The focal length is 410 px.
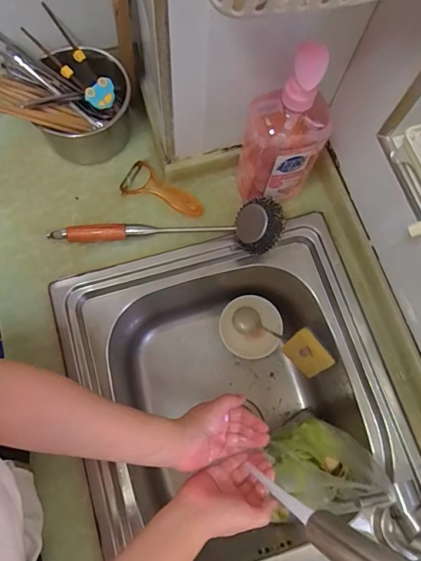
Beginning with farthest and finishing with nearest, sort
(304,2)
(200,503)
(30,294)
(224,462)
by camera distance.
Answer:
1. (30,294)
2. (224,462)
3. (200,503)
4. (304,2)

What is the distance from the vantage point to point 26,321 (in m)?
0.579

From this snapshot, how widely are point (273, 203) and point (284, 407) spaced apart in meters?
0.399

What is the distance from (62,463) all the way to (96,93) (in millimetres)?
514

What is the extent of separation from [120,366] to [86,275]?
17.4 cm

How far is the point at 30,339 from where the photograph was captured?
572mm

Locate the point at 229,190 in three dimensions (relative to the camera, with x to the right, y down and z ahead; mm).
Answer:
(30, -142, 646)

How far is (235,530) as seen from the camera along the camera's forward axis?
0.446 m

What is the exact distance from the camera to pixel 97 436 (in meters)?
0.412

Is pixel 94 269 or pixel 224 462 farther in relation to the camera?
pixel 94 269

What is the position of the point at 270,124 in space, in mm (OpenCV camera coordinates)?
(73, -190, 497)

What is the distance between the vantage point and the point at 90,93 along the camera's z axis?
0.589 metres

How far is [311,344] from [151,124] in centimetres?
43.4

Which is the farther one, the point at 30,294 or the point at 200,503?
the point at 30,294

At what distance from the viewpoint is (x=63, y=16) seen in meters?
0.636

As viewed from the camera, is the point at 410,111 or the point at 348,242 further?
the point at 348,242

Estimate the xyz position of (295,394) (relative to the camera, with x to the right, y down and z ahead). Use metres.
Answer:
(0.161, 0.217, 0.774)

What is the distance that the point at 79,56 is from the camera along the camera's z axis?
1.947 ft

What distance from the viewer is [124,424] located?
0.425 meters

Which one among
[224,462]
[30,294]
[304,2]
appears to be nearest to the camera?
[304,2]

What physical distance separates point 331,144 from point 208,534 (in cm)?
53.3

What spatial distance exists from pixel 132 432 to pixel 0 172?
1.521 feet

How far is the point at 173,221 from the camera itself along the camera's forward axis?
0.620m
